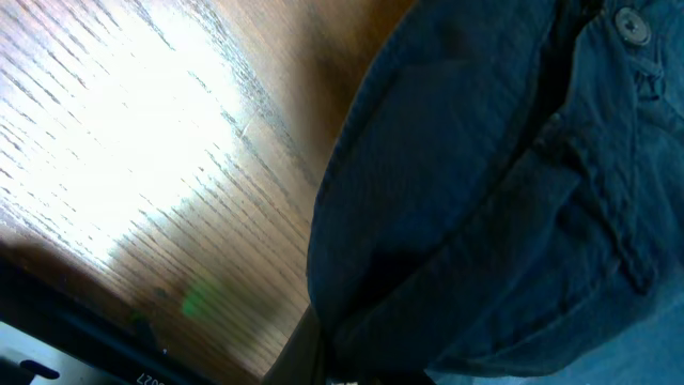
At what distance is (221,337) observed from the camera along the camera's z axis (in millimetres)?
198

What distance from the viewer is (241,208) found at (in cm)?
16.3

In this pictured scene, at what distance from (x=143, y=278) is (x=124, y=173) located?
5.7cm

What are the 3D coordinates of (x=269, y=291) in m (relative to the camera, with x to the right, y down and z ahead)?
(-0.041, 0.054, 0.190)

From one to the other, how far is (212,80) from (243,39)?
0.02 metres

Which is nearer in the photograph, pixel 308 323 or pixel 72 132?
pixel 308 323

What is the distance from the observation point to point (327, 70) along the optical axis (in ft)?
0.47

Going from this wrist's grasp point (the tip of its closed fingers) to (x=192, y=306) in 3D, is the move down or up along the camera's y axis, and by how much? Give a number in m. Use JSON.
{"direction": "down", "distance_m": 0.027}

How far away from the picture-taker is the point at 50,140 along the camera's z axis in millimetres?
134

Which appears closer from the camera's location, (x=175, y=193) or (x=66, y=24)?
(x=66, y=24)

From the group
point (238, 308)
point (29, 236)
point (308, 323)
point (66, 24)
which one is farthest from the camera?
point (238, 308)

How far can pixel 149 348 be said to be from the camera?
0.617ft

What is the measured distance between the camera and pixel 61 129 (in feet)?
0.44

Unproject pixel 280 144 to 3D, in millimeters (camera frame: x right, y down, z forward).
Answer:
(-28, -21, 153)

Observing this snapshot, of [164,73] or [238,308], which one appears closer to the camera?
[164,73]

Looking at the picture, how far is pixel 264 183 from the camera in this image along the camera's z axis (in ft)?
0.53

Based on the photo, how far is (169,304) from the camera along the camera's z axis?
0.18 metres

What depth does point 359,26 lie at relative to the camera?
0.451ft

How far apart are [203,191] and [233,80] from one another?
0.05 meters

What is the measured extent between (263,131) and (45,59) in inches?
3.12

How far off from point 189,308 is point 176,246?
4.0 cm

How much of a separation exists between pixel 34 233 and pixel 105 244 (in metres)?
0.03

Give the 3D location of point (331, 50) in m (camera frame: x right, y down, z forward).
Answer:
(-0.005, -0.057, 0.140)

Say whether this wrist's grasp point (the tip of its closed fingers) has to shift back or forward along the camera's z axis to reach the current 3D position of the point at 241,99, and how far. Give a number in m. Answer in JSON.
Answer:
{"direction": "forward", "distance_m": 0.046}

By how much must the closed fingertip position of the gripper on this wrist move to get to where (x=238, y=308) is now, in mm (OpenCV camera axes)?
(-57, 30, 96)

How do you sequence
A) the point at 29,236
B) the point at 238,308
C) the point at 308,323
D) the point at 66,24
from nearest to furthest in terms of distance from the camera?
the point at 308,323
the point at 66,24
the point at 29,236
the point at 238,308

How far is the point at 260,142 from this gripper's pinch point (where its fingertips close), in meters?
0.09
